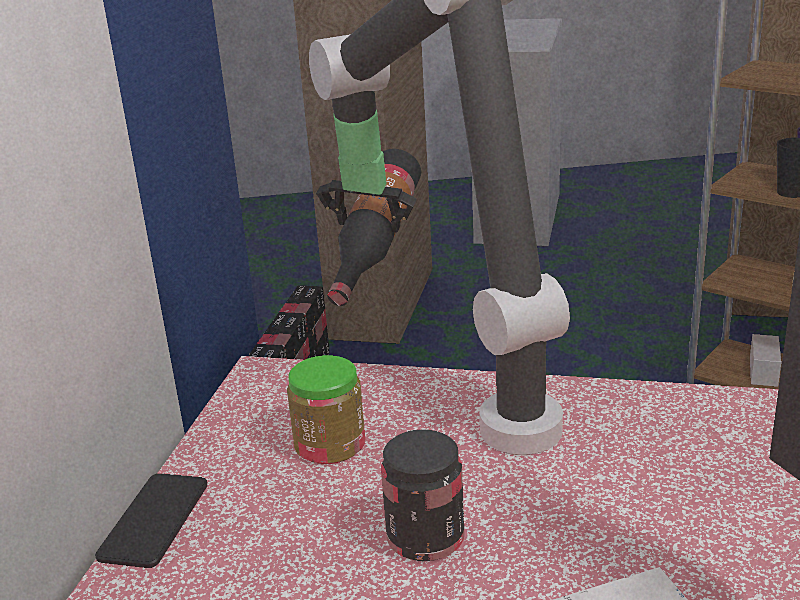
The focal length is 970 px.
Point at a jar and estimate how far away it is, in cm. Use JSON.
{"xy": [326, 409], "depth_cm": 110.5}
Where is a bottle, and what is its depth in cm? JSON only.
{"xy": [371, 226], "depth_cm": 141.3}
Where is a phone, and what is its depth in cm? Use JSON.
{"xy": [152, 521], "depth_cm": 105.6}
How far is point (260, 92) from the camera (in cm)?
387.0
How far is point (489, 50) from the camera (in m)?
1.016
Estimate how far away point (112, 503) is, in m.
1.288
